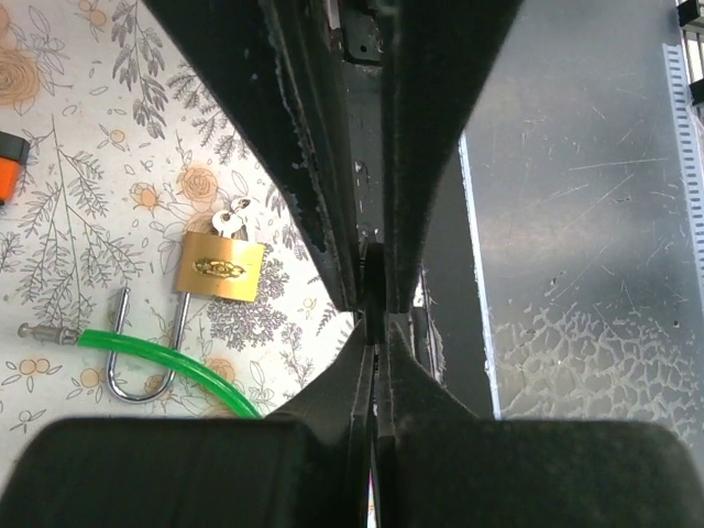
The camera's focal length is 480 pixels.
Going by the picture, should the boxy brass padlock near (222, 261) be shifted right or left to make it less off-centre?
right
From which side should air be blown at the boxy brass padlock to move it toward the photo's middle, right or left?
left
